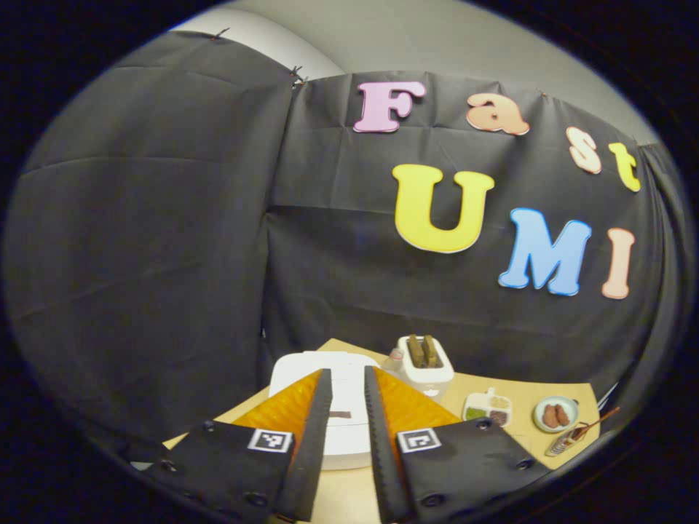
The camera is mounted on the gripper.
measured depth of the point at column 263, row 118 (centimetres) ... 87
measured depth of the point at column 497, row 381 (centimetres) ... 64
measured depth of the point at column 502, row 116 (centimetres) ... 61
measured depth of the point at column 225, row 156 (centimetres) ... 76
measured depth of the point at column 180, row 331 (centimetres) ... 67
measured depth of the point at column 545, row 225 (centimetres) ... 63
